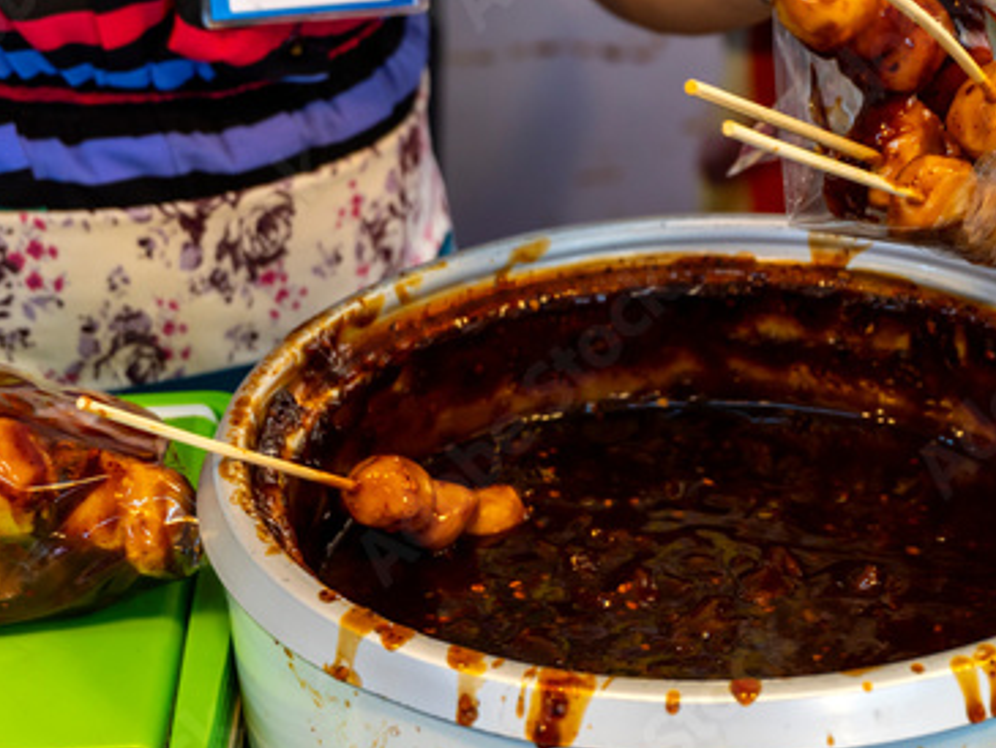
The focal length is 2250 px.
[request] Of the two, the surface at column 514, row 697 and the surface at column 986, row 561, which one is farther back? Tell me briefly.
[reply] Probably the surface at column 986, row 561.
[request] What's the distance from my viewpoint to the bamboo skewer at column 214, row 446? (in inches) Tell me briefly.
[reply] It's about 28.2 in away.
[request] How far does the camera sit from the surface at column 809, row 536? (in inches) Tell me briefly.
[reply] Estimated at 31.6 in.
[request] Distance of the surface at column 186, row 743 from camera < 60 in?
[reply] yes
